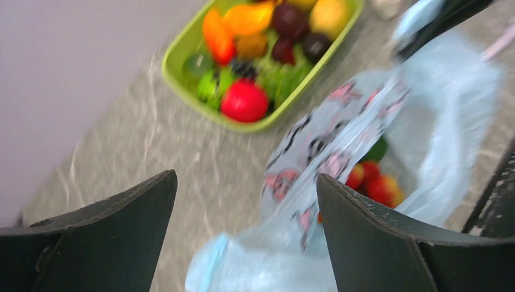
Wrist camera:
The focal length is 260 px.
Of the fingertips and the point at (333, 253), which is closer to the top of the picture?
The fingertips.

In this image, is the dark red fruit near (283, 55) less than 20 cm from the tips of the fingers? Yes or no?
No.

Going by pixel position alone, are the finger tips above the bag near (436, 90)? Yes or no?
No.

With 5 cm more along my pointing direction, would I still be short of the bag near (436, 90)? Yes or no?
Yes.

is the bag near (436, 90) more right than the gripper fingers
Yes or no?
Yes.

